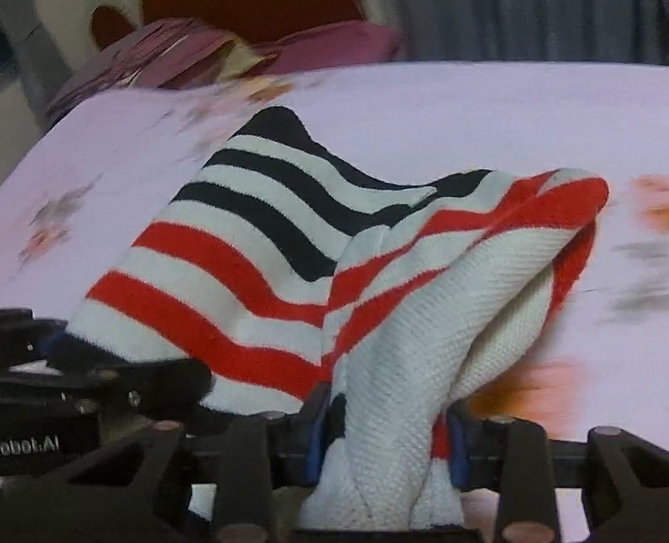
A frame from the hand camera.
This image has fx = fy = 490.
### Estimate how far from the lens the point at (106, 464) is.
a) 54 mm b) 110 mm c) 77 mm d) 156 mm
c) 77 mm

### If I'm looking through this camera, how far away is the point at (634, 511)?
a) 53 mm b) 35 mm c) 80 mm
a) 53 mm

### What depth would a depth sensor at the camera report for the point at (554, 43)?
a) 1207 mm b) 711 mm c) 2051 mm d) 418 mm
a) 1207 mm

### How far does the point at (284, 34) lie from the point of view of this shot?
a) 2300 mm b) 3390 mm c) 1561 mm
c) 1561 mm

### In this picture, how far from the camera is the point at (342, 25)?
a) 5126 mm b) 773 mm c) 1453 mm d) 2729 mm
c) 1453 mm

